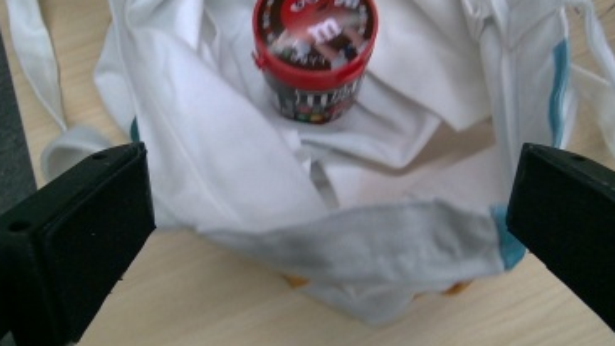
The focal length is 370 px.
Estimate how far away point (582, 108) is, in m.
0.253
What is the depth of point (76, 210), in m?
0.064
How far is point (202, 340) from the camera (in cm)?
21.7
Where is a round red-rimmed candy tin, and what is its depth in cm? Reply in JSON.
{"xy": [315, 19], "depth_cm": 18.2}
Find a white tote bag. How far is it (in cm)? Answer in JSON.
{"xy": [266, 167], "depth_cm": 18.1}
